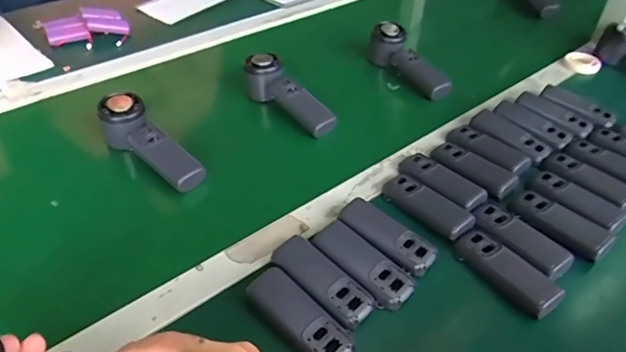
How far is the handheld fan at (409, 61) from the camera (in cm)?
75.3
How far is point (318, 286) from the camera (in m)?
0.45
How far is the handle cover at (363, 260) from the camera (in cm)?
46.9
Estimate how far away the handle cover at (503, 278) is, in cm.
46.9
